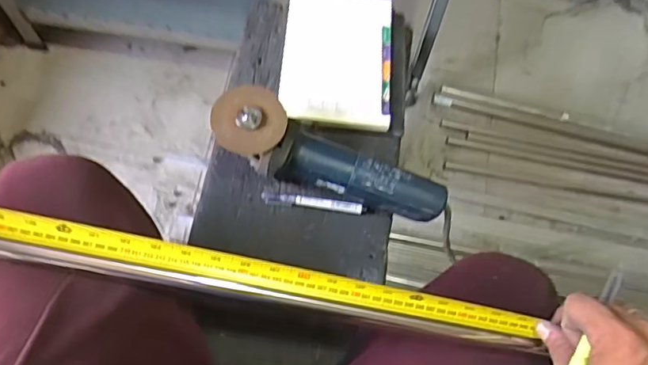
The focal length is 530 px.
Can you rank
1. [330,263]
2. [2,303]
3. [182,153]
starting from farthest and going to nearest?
[182,153]
[330,263]
[2,303]

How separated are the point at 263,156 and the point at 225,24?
0.558 metres

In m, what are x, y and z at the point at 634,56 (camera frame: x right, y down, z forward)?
(0.707, -0.286, 1.273)

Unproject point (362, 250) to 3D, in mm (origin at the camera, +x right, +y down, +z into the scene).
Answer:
(47, 85, 661)

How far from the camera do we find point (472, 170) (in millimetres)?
1184

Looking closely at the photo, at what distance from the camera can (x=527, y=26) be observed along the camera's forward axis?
1.302 m

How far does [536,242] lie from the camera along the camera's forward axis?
43.66 inches

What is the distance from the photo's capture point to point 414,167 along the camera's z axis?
1.160 meters

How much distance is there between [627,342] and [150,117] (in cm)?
98.9

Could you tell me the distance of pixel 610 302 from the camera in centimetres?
46.1

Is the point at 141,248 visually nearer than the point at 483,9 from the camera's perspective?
Yes

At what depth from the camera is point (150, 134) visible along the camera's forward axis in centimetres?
112.9

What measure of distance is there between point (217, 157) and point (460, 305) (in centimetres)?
37.1

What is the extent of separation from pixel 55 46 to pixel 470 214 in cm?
99.0

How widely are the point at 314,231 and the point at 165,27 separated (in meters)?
0.615

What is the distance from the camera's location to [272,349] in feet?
2.009

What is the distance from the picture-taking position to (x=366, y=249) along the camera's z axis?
662 mm

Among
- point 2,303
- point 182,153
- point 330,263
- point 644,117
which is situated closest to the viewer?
point 2,303

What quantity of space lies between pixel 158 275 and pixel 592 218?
1006mm

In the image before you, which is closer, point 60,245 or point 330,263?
point 60,245

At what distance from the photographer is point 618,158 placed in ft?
3.944

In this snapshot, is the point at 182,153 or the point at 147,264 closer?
the point at 147,264

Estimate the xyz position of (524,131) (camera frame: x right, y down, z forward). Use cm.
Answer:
(44.0, -11.1, 120.6)
